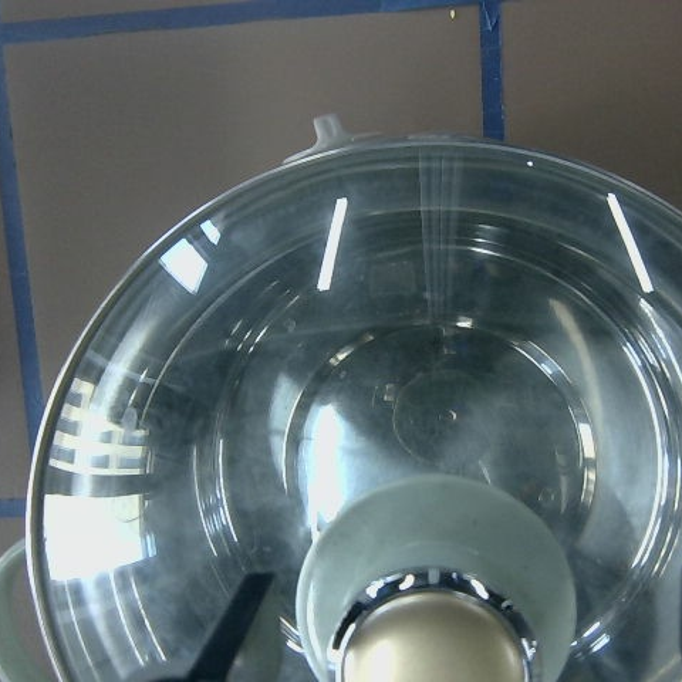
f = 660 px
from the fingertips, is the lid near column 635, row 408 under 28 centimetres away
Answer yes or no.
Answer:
yes
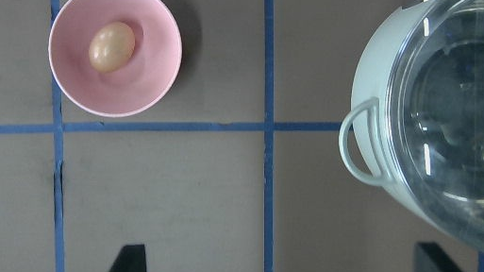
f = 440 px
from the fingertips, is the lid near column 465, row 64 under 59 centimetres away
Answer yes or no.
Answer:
yes
